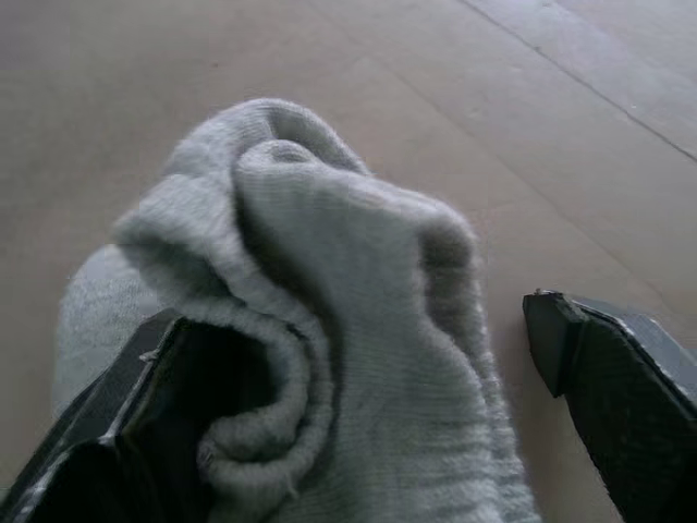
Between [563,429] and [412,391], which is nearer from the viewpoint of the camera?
[412,391]

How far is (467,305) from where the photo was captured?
0.072 meters

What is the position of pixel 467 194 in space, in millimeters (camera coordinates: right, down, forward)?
(35, -19, 127)

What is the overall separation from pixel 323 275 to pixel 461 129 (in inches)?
3.63

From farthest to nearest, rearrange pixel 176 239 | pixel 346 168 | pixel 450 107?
pixel 450 107
pixel 346 168
pixel 176 239

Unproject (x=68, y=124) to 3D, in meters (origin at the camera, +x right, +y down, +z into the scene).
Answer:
(-0.104, -0.050, 0.157)

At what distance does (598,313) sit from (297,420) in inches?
2.20

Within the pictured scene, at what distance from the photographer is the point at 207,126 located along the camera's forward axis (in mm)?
79

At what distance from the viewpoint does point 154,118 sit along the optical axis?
154 millimetres

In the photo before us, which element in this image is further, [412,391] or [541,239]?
[541,239]

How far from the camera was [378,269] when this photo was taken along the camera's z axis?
6.5 cm

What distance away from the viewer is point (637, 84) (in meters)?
0.140

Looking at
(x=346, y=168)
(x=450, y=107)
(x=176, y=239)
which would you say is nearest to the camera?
(x=176, y=239)

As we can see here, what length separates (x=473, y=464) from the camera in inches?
2.49

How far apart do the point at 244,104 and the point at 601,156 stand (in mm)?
107

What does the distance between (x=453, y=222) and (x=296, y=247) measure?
0.025 metres

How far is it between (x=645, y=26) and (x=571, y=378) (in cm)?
14.2

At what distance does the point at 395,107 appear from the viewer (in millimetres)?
147

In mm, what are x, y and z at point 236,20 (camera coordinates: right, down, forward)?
(-47, -100, 177)

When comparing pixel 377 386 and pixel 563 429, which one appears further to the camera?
pixel 563 429

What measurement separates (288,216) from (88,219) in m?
0.098

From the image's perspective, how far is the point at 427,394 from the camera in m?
0.066

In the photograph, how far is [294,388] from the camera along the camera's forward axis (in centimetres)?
6.9
